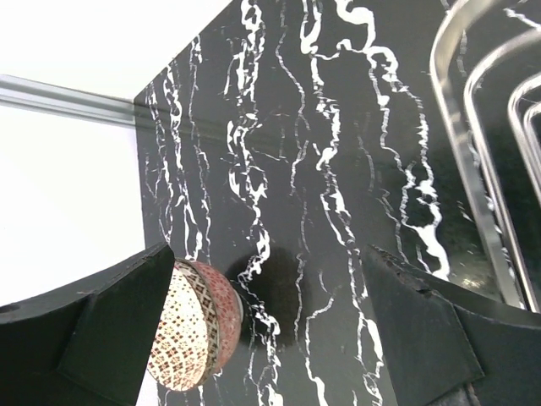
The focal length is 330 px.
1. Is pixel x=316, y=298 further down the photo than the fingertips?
yes
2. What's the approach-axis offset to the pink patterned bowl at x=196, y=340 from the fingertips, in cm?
0.6 centimetres
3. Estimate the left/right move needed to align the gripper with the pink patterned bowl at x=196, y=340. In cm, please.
5.9 centimetres left
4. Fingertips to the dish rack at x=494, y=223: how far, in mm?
132 millimetres
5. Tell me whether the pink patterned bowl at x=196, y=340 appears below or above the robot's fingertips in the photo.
below
